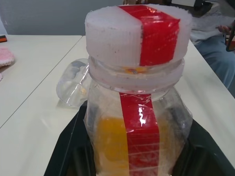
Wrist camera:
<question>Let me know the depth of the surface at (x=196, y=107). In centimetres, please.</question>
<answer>26.2 centimetres</answer>
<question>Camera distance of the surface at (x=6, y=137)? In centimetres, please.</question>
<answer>22.1 centimetres</answer>
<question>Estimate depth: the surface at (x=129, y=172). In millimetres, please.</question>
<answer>62 millimetres</answer>
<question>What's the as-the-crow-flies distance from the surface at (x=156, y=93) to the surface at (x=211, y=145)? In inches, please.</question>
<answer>1.2 inches</answer>
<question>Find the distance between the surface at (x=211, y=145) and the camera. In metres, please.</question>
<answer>0.060 metres</answer>
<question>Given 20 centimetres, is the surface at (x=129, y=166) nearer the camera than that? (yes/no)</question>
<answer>yes</answer>
